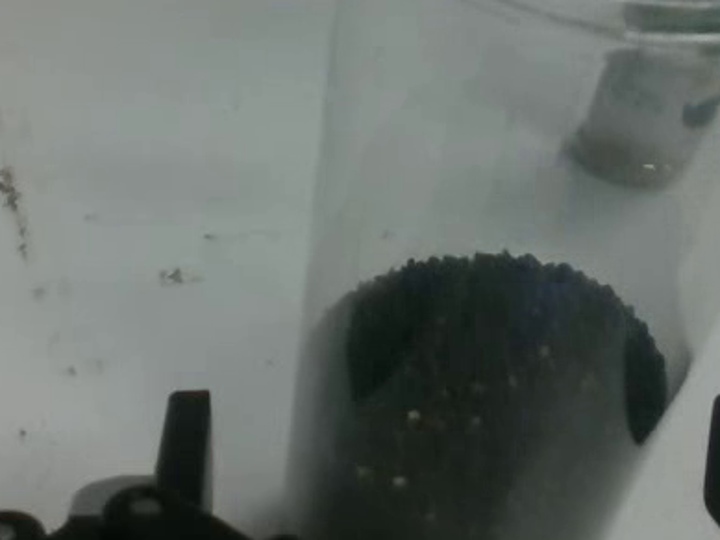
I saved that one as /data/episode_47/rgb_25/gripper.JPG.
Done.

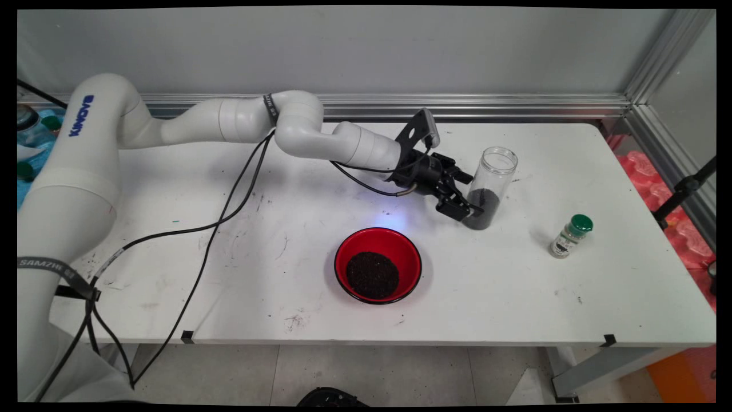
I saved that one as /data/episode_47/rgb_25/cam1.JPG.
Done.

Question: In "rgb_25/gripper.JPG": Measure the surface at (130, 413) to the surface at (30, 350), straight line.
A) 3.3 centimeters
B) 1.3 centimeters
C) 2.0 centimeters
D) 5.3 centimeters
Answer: A

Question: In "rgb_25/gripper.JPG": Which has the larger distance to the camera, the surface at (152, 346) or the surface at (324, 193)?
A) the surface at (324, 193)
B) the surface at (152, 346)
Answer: A

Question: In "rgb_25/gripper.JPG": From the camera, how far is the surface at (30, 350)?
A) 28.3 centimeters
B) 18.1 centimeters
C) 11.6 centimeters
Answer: A

